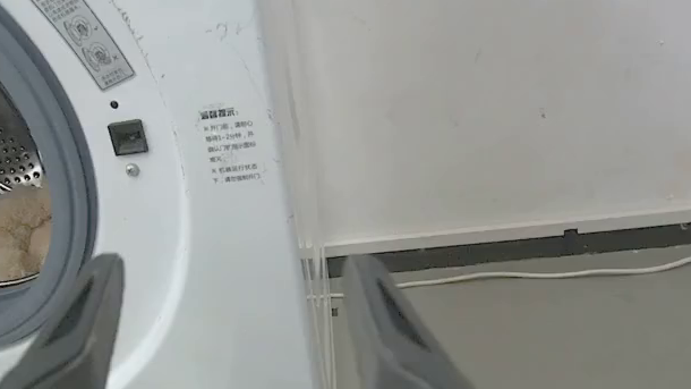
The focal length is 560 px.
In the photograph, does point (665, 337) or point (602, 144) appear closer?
point (665, 337)

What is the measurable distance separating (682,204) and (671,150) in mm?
96

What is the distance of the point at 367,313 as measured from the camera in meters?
0.098

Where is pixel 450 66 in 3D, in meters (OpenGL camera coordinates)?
(0.142, 0.181, -0.861)

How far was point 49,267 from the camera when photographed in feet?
1.215

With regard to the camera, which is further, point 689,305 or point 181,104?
point 689,305

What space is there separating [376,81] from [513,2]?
201 mm

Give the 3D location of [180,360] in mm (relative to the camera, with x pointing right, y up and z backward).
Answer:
(-121, -124, -391)

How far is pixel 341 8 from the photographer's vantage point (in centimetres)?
81.6

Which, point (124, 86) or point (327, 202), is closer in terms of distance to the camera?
point (124, 86)

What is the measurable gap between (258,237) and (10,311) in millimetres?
222

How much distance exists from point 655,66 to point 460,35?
0.886ft

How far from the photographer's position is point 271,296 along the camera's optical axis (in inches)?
14.56

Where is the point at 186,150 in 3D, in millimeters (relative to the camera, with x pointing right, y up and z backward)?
(-95, 27, -322)

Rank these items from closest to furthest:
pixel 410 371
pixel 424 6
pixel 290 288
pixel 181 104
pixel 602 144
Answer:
1. pixel 410 371
2. pixel 181 104
3. pixel 290 288
4. pixel 424 6
5. pixel 602 144

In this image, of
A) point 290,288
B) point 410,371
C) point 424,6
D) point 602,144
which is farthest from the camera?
point 602,144

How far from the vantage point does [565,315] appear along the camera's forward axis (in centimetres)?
88.3

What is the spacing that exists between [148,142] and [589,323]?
0.734 metres

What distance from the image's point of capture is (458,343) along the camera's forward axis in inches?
33.31

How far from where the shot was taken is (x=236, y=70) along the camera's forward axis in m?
0.306

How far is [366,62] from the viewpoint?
85.1cm

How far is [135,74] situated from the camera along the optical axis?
0.320m

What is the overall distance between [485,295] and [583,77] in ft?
1.140
